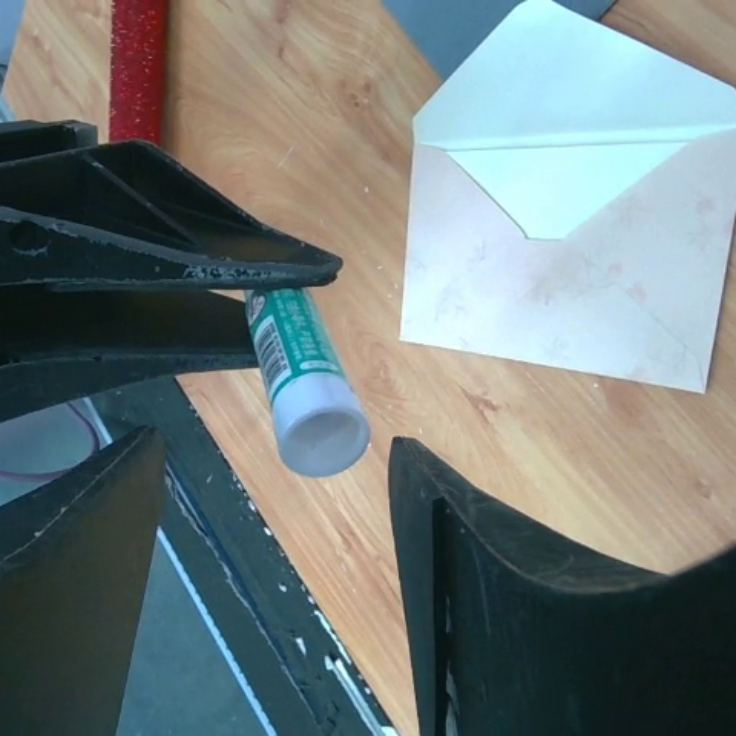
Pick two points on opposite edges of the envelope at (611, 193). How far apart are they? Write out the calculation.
Physical size ≈ 15.9 cm
Opposite edges: (415, 160), (734, 215)
Apparent size = √((734 − 415)² + (215 − 160)²) = 324 px
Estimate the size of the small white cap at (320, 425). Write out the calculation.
Physical size ≈ 2.3 cm
Opposite edges: (308, 374), (332, 474)
Apparent size = √((332 − 308)² + (474 − 374)²) = 103 px
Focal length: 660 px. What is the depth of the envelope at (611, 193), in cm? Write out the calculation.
Depth = focal length × physical size / apparent size = 660 × 15.9 / 324 = 32.4 cm
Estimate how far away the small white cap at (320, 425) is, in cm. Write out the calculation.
Depth = focal length × physical size / apparent size = 660 × 2.3 / 103 = 14.7 cm
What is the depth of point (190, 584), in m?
0.571
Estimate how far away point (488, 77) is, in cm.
33.4
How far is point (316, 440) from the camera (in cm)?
13.9
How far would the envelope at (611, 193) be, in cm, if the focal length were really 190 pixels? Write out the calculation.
Depth = focal length × physical size / apparent size = 190 × 15.9 / 324 = 9.3 cm
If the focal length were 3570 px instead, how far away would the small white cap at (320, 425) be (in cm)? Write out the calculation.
Depth = focal length × physical size / apparent size = 3570 × 2.3 / 103 = 79.7 cm
